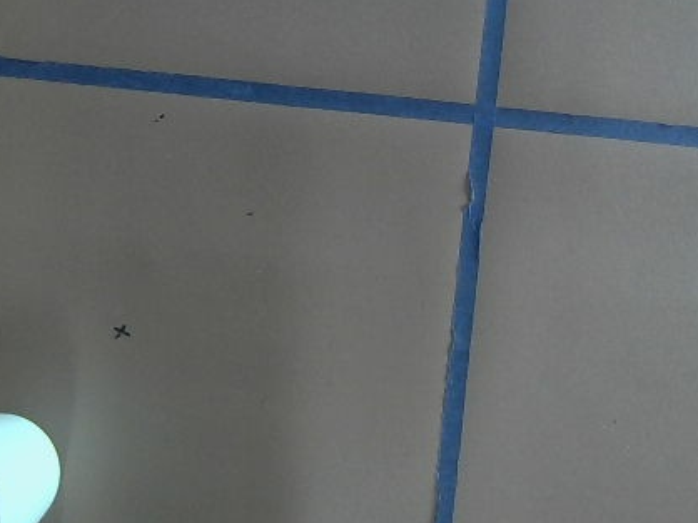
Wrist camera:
### What's the distance from my viewpoint to the spot at pixel <381, 488> in metres? No need to be exact. Reply in plain English.
Close to 0.38 m.

### Report the depth value at the spot at pixel <298, 104>. (Unit: metres) No need to be exact. Reply in plain English.
Close to 0.38 m.

### Depth to the spot at pixel <29, 286>, please. (Unit: metres) No need to be exact. Reply in plain English.
It's 0.38 m away.

### Report the depth value at the spot at pixel <541, 448>. (Unit: metres) No need to be exact. Reply in plain English.
0.38 m.

